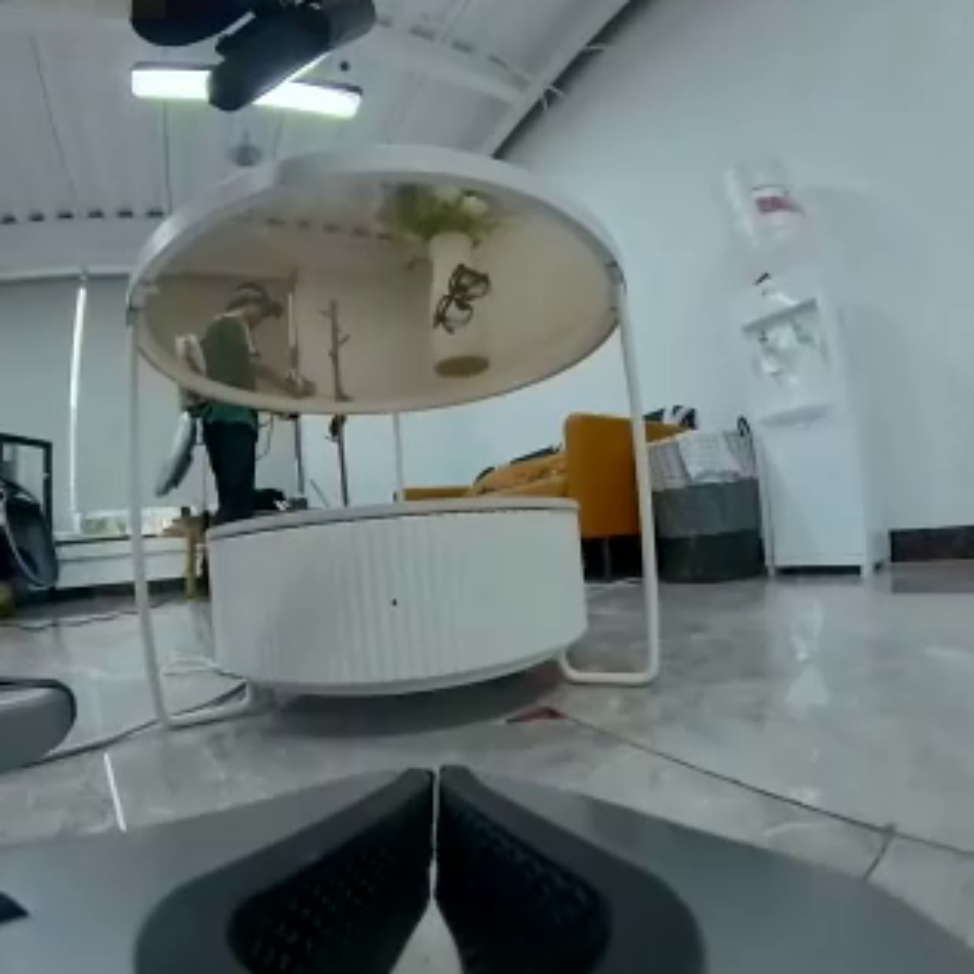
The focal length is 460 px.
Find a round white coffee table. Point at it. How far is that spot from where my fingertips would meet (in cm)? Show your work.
Where the fingertips would meet: at (409, 768), depth: about 10.7 cm
Round white coffee table: at (394, 594), depth: about 36.4 cm
Forward = object depth - fingertip depth = 36.4 - 10.7 = 25.7 cm
Right of the fingertips: about -2.7 cm
Down from the fingertips: about -1.8 cm
Total distance = sqrt(forward^2 + right^2 + down^2) = sqrt(25.7^2 + (-2.7)^2 + (-1.8)^2) = 25.9 cm
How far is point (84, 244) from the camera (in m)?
2.699
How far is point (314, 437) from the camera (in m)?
3.498
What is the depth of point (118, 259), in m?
2.826
